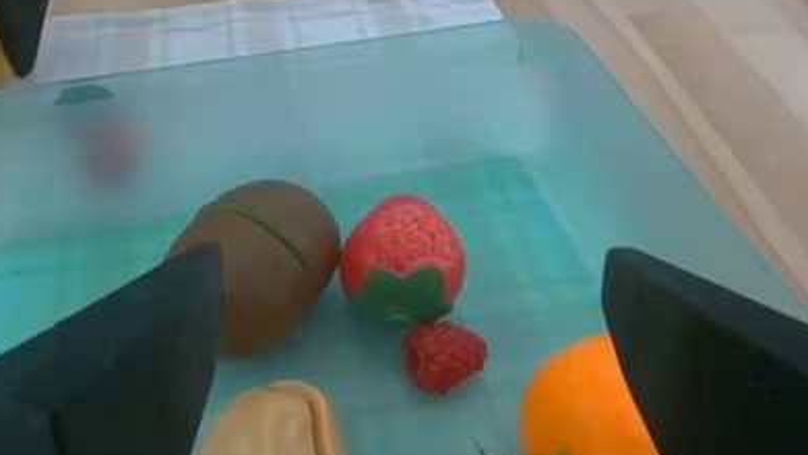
Left or right: which way must the jaws travel to line up with the brown kiwi at pixel 259,263? -> left
